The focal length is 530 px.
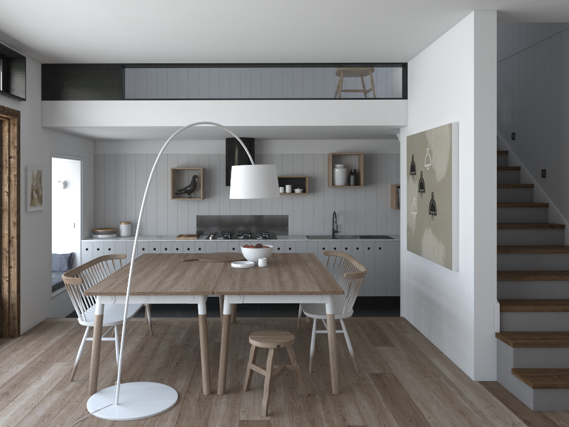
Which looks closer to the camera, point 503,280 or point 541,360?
point 541,360

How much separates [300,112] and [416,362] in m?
2.80

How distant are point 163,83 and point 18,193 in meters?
1.91

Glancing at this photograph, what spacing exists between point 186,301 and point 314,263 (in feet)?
5.27

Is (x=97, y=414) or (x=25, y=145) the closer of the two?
(x=97, y=414)

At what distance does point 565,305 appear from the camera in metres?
4.27

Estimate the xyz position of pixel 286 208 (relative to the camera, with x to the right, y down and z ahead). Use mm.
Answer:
(25, -72, 7742)

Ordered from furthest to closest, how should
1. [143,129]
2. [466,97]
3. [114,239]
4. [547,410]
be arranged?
[114,239], [143,129], [466,97], [547,410]

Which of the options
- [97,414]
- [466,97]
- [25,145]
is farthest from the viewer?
[25,145]

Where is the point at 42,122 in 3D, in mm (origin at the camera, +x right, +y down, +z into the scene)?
(-2665, -1003, 5633)

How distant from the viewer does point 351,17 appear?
416 cm

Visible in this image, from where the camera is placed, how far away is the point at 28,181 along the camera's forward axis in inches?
209

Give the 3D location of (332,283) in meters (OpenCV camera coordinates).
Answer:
(0.37, 0.54, 4.11)

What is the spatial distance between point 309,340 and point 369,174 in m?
3.30

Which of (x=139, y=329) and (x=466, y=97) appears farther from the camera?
(x=139, y=329)

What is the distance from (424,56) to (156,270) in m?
3.30

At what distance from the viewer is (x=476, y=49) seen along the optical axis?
4.07 metres

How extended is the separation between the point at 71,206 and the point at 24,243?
1.80 meters

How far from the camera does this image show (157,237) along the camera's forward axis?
744cm

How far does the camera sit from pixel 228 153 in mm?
7302

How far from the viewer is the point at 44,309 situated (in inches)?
230

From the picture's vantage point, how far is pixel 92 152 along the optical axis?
745 centimetres

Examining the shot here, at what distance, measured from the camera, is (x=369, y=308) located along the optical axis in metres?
7.11
